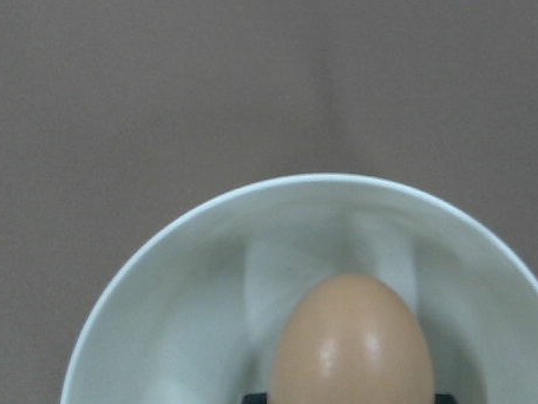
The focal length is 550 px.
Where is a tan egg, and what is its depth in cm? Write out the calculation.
Location: (352, 347)
Edges: (280, 340), (424, 340)
Size in pixels = 424 - 280 = 144 px
Physical size ≈ 3.8 cm
Depth = focal length × physical size / size in pixels = 550 × 3.8 / 144 = 14.5 cm
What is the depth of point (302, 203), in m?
0.150
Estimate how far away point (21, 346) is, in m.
0.171
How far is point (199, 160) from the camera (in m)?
0.174
